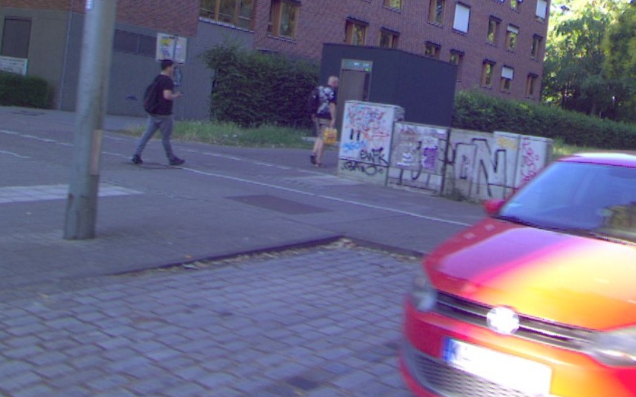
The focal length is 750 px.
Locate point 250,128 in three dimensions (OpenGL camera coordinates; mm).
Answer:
(-1957, 2011, -22593)

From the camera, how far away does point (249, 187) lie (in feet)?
39.4

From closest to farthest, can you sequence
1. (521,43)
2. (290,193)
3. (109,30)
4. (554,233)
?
(554,233) → (109,30) → (290,193) → (521,43)

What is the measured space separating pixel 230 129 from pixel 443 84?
7.21 metres

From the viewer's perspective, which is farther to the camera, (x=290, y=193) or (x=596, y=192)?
(x=290, y=193)

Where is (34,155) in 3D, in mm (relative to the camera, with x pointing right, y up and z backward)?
(-4758, 737, -13443)

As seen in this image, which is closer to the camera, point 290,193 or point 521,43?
point 290,193

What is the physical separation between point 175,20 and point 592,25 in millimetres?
56078

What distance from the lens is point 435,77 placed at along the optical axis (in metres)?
23.1

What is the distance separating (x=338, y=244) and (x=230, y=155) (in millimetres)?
8818

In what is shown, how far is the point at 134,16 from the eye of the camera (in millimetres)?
28844

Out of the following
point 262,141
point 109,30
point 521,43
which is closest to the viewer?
point 109,30

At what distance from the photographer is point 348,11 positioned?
38728 mm

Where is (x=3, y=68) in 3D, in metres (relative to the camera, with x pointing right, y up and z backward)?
(-10.74, 4.38, -27.09)

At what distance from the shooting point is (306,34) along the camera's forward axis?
3658 cm

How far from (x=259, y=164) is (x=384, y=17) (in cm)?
2778

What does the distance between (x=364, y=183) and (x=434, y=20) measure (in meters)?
34.0

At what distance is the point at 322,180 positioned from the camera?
1386 centimetres

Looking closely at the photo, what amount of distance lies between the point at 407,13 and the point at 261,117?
23.0 meters

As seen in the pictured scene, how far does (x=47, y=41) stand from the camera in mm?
27476

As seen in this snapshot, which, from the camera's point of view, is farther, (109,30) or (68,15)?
(68,15)

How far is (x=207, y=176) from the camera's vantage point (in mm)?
12907

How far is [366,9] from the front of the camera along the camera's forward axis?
1576 inches
